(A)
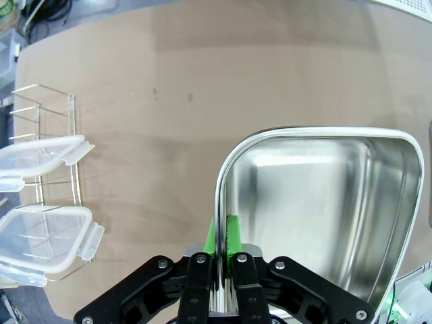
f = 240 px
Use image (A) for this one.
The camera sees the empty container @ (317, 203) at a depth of 0.213 metres.
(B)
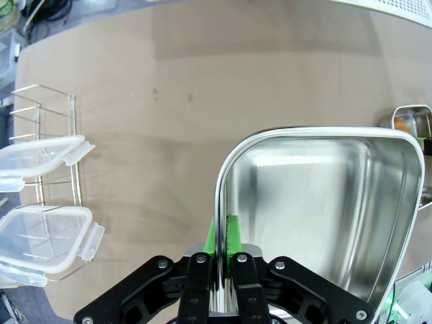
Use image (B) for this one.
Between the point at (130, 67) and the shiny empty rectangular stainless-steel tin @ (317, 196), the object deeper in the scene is the point at (130, 67).
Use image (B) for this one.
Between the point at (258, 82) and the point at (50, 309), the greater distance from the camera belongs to the point at (50, 309).
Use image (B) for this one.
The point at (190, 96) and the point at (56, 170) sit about 0.272 metres from each other.
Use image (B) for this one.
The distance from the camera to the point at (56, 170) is 0.374 metres.
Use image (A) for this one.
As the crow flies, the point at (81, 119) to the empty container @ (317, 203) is 0.380 metres.
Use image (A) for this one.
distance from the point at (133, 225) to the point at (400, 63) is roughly 0.597 metres
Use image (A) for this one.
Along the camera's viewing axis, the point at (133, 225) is 0.376 metres out.
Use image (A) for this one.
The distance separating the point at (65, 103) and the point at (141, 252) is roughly 0.293 metres.
